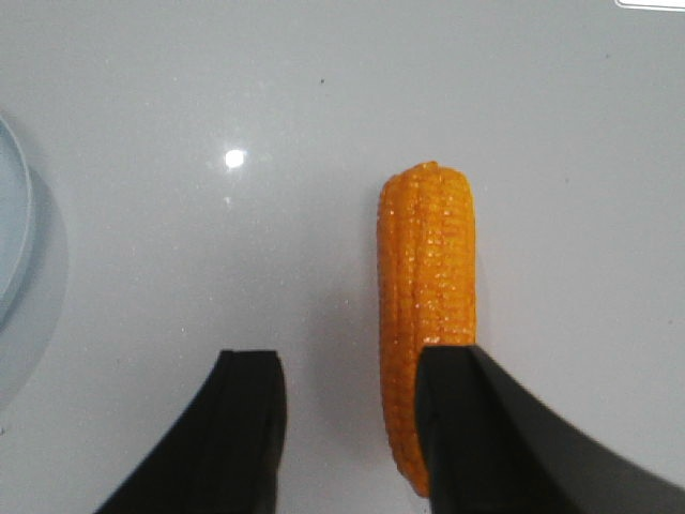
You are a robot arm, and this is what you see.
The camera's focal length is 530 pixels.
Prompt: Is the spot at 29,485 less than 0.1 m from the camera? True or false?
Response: false

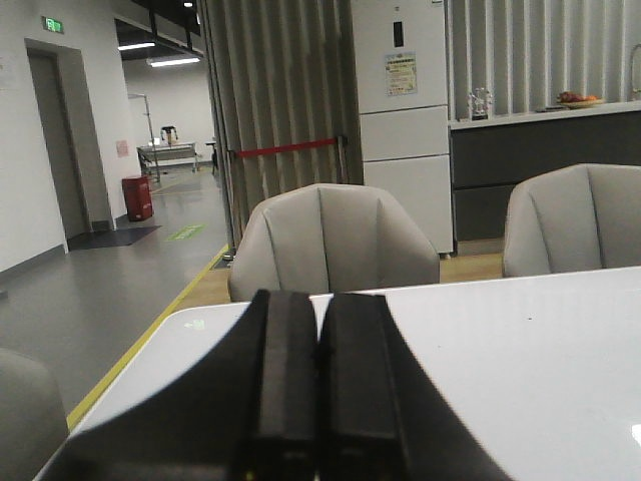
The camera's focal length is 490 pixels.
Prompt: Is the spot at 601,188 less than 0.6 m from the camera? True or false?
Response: false

